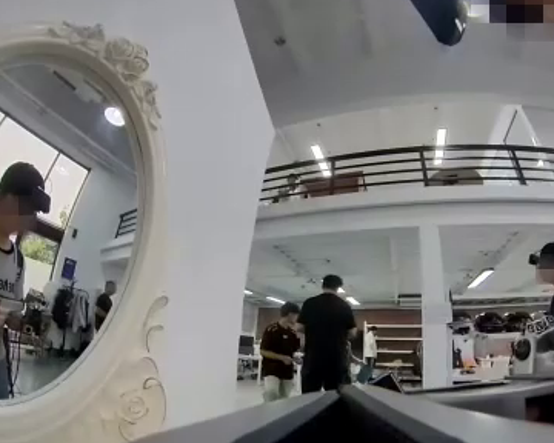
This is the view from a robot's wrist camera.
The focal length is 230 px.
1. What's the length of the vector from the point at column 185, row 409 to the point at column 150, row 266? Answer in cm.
34.2 centimetres.
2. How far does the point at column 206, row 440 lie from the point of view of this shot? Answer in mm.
52 millimetres.
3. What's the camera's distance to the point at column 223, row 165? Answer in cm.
81.4 centimetres.
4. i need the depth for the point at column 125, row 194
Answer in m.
0.466 metres.
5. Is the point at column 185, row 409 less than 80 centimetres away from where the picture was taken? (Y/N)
Y.
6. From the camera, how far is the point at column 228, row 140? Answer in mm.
861 millimetres.
